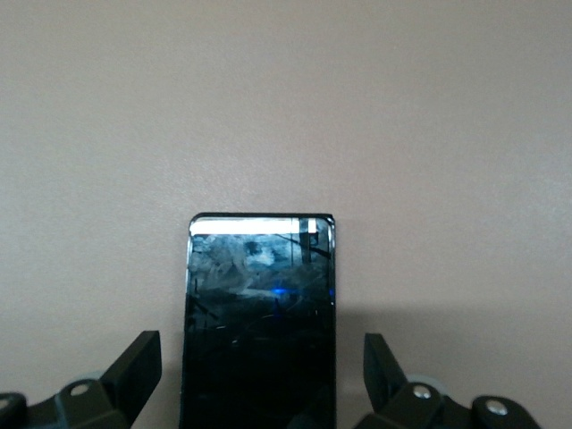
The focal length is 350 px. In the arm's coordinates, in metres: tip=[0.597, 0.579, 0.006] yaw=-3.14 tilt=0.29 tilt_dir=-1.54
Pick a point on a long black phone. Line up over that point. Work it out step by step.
Long black phone: pixel (260, 322)
Spot straight below the gripper: (265, 341)
Gap right in the image ≈ -0.002 m
Gap up in the image ≈ 0.010 m
Image right, in the arm's axes = (cos(yaw), sin(yaw)) = (cos(-3.14), sin(-3.14)) = (-1.000, -0.002)
Image up, in the arm's axes = (-sin(yaw), cos(yaw)) = (0.002, -1.000)
Move = gap right * image right + gap up * image up = -0.002 * (-1.000, -0.002) + 0.010 * (0.002, -1.000) = (0.002, -0.010) m
New position = tip + move = (0.597, 0.579) + (0.002, -0.010) = (0.599, 0.569) m
Distance to move = sqrt(0.002^2 + (-0.010)^2) = 0.010 m
Already lined up (within 0.02 m)? 0.010 < 0.02, so yes
